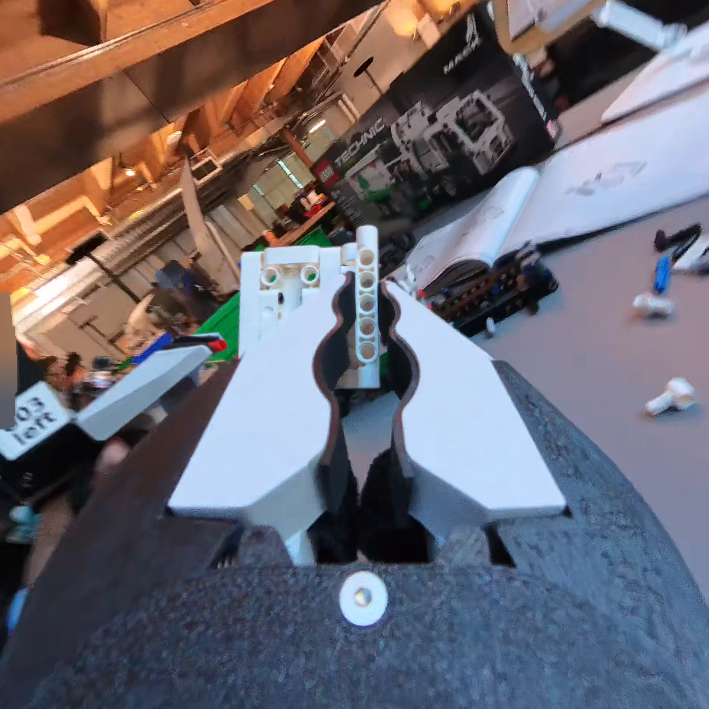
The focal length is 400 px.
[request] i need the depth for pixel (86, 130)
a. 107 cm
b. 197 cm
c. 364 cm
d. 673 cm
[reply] c
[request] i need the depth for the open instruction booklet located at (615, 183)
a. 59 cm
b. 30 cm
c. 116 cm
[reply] b
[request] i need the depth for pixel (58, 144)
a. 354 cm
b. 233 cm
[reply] a
